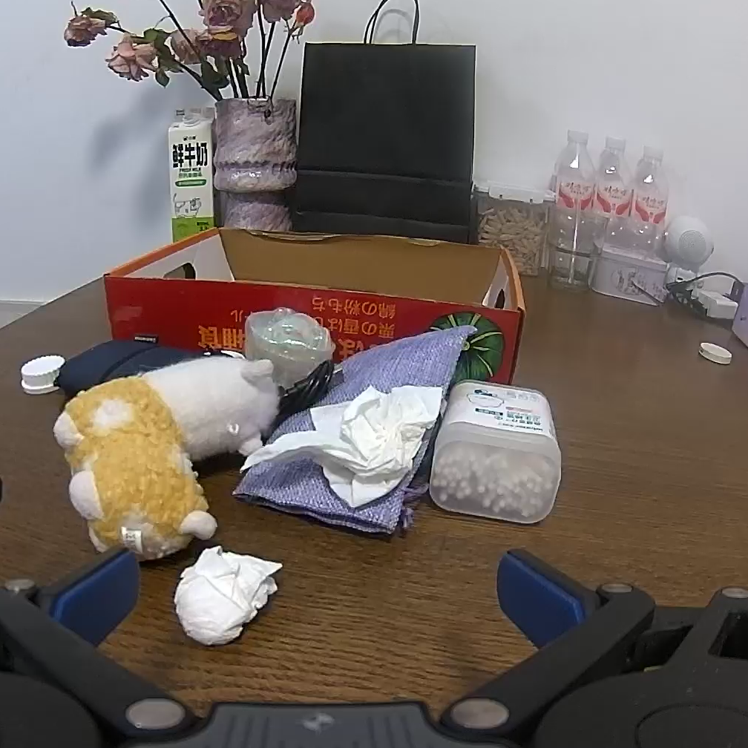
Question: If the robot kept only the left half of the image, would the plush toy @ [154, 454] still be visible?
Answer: Yes

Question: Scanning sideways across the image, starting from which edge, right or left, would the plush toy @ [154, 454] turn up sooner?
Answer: Left

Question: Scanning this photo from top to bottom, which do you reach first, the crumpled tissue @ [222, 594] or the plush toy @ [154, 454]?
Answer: The plush toy

